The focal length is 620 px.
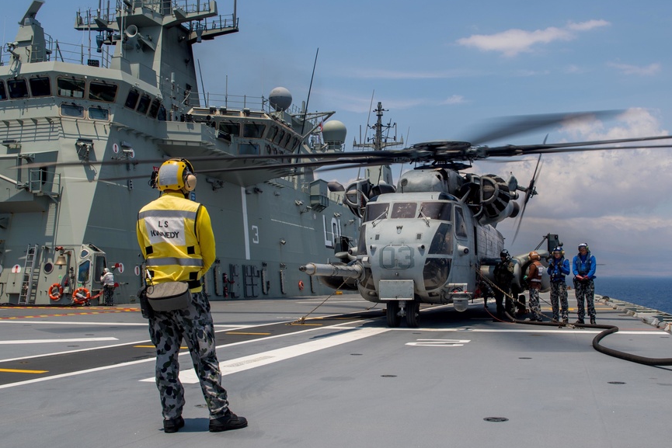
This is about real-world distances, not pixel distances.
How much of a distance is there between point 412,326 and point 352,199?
3.46m

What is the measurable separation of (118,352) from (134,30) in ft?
56.2

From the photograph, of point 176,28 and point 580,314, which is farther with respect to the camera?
point 176,28

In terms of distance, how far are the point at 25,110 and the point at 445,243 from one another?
14.0 m

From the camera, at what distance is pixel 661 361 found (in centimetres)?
591

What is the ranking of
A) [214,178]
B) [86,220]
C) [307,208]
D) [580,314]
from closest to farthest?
[580,314], [86,220], [214,178], [307,208]

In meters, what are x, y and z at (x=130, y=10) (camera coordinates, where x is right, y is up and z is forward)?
(-7.49, 7.80, 23.04)

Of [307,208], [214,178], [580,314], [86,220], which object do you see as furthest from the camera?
[307,208]

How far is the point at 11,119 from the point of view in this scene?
18840 mm

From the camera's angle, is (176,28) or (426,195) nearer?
(426,195)

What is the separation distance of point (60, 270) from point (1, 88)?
6.01 metres

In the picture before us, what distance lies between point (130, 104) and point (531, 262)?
13388mm

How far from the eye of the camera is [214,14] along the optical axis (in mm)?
24402

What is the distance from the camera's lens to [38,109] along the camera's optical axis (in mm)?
18745

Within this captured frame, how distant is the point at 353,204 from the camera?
13.7 meters

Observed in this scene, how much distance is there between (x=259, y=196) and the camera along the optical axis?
2633 cm

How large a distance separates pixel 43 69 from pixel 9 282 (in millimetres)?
6243

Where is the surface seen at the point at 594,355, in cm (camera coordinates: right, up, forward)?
(299, -153, 713)

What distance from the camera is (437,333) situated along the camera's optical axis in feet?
33.7

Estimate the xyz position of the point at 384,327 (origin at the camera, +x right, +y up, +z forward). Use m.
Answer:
(0.88, -1.89, 11.35)

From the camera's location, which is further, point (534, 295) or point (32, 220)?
point (32, 220)

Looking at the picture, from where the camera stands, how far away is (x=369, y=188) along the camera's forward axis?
13.7 meters

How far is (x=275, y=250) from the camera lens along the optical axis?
1060 inches
